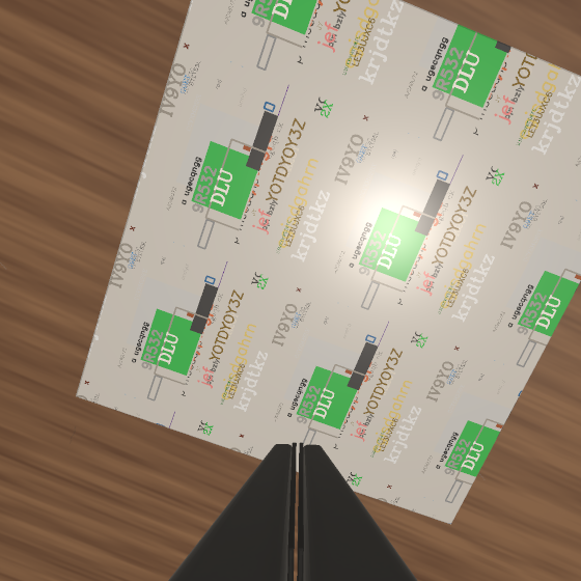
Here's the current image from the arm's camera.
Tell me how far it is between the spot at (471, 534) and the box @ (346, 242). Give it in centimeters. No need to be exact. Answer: 19 centimeters.
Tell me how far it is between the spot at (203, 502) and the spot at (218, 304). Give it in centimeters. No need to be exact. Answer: 13 centimeters.
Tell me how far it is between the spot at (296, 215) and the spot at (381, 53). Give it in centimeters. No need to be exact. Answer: 7 centimeters.
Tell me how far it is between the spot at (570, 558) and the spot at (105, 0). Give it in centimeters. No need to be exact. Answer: 38 centimeters.
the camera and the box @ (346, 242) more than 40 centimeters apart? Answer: No.
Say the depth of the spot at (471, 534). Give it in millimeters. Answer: 266 millimeters.
